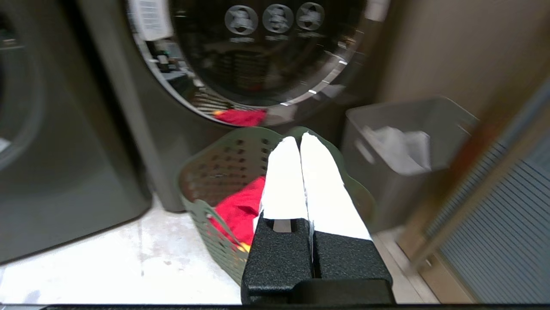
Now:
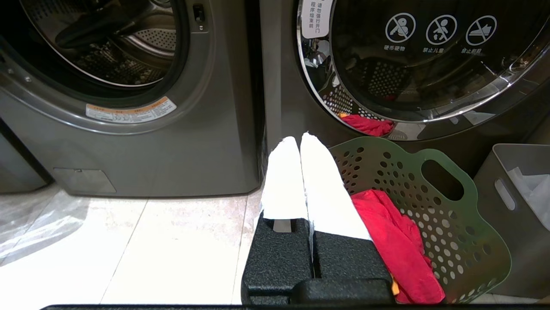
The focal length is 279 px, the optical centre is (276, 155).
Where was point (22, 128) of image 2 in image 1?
out of view
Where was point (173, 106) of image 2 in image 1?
[5, 143]
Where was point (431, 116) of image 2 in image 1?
[298, 96]
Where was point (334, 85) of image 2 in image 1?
[197, 85]
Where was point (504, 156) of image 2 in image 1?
[356, 119]
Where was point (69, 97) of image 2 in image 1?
out of view
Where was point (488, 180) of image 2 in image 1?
[350, 142]
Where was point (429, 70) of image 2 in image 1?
[280, 56]
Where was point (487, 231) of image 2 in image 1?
[356, 186]
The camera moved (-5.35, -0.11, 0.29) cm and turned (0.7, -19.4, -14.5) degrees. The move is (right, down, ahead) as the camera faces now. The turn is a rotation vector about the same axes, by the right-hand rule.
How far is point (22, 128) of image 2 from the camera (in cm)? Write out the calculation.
In image 1: out of view, so can't triangulate
Depth ≈ 71.4 cm
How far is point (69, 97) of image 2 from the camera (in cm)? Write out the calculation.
In image 1: out of view, so can't triangulate
Depth ≈ 67.5 cm
